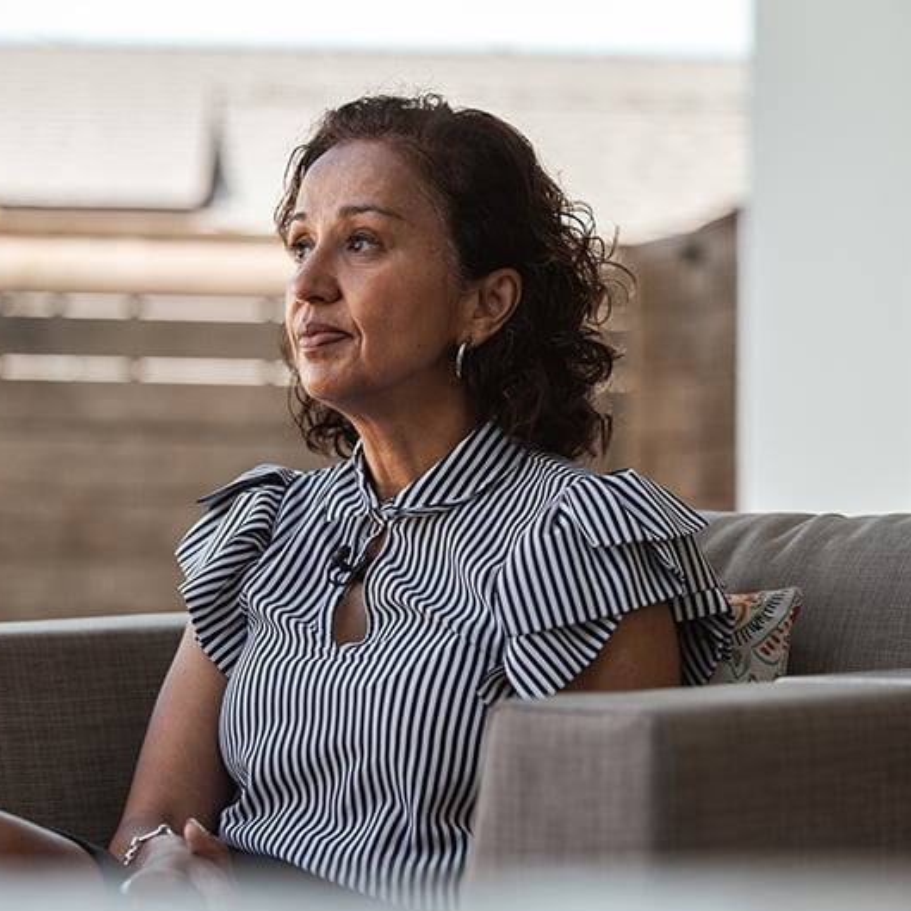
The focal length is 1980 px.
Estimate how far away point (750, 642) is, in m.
1.785
